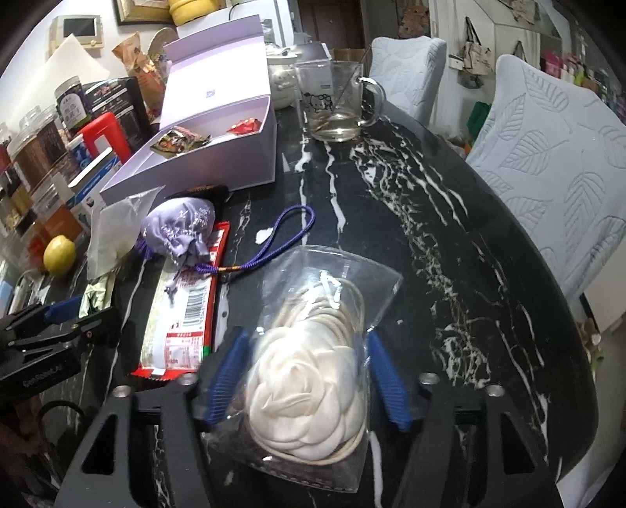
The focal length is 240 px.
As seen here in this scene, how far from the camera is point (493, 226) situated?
16.7cm

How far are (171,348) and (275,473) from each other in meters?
0.093

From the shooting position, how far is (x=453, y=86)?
1.248 m

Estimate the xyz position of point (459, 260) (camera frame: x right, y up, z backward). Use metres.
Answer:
(0.110, 0.005, -0.150)

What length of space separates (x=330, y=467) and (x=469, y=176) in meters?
0.296

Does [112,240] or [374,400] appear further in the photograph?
[112,240]

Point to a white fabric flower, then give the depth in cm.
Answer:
(309, 395), 8.1 cm

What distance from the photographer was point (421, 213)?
0.606ft

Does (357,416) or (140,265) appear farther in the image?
(140,265)

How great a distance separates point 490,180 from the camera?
0.378 meters

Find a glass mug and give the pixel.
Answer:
(337, 102)

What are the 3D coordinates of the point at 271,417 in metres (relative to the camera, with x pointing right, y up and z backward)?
(-0.014, -0.057, -0.078)

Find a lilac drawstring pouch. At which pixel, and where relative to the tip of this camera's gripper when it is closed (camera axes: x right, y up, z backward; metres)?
(180, 235), offset (-0.091, 0.059, -0.023)

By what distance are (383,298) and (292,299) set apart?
5.5cm

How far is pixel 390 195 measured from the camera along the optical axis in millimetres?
204

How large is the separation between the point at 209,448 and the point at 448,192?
0.909ft

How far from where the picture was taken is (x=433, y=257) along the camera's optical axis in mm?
155

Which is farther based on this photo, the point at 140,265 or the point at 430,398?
the point at 140,265

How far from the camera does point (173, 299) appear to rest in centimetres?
14.8

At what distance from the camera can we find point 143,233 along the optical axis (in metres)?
0.154
